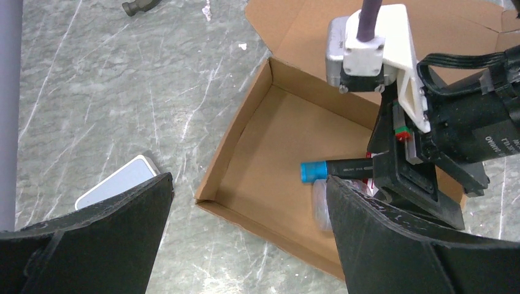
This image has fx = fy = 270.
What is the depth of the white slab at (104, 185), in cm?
32.7
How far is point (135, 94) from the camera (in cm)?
36.8
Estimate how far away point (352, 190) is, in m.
0.11
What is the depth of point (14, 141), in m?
0.36
